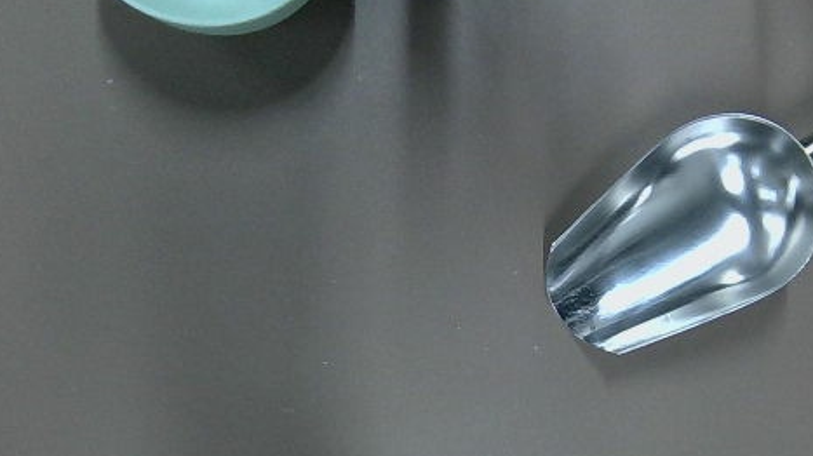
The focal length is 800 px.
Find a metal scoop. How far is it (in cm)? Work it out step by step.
Pixel: (711, 221)
Opposite edges: (728, 116), (802, 265)
Size in the image = √((802 - 728)² + (265 - 116)²) = 166 px
Physical size ≈ 8.6 cm
Depth = focal length · physical size / size in the image = 800 · 8.6 / 166 = 41.4 cm
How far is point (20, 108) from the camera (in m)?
0.428
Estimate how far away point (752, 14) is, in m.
0.453
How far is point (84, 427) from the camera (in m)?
0.427
